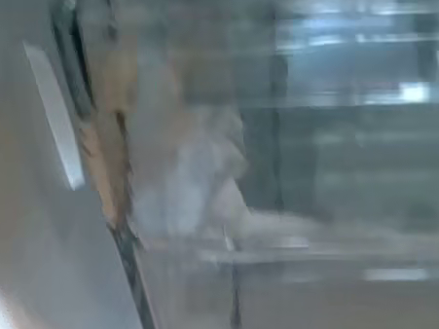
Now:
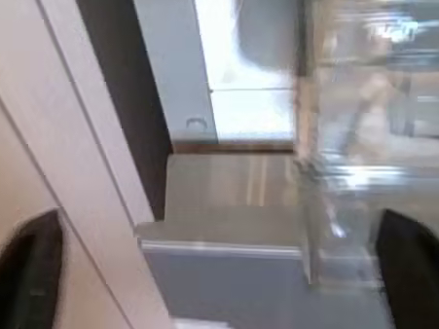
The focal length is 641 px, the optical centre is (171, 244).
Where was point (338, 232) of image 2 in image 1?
out of view
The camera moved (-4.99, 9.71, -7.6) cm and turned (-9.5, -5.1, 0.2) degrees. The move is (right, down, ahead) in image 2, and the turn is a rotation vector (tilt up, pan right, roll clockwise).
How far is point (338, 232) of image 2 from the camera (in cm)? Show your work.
Match in image 1: out of view, so can't triangulate
Estimated depth ~ 32.2 cm
